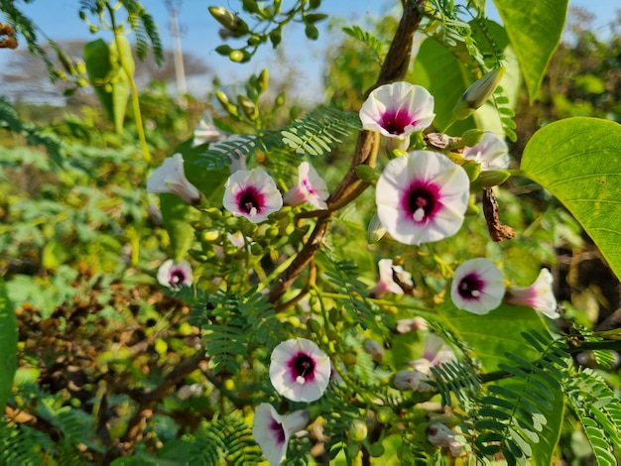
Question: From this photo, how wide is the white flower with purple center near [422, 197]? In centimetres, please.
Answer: 5.2 cm

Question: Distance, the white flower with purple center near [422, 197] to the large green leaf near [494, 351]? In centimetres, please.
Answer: 18.6 cm

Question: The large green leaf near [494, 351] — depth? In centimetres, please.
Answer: 48.1 cm

